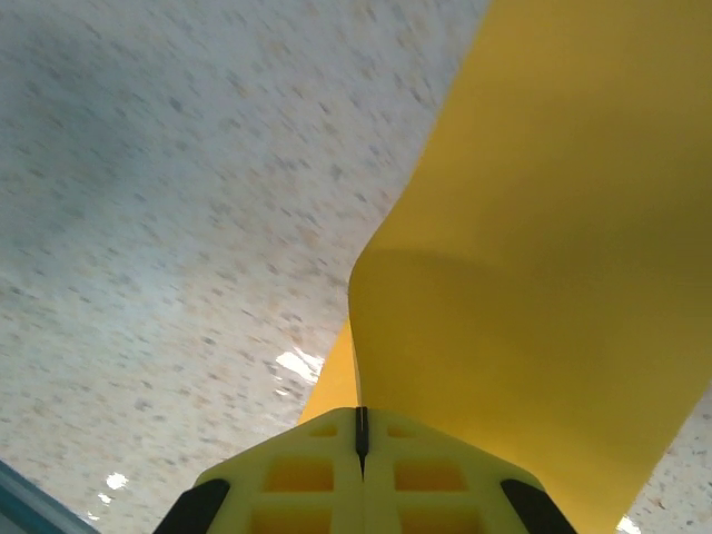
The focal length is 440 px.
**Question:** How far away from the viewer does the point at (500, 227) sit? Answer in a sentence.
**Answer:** The camera sees the point at (500, 227) at a depth of 0.130 metres.

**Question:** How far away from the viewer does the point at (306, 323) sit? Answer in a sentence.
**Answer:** The camera sees the point at (306, 323) at a depth of 0.156 metres.

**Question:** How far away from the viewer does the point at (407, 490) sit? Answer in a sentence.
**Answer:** The camera sees the point at (407, 490) at a depth of 0.069 metres.

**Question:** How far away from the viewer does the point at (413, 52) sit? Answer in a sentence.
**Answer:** The camera sees the point at (413, 52) at a depth of 0.138 metres.

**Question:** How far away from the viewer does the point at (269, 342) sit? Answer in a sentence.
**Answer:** The camera sees the point at (269, 342) at a depth of 0.162 metres.

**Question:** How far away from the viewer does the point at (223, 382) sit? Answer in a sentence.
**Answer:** The camera sees the point at (223, 382) at a depth of 0.170 metres.

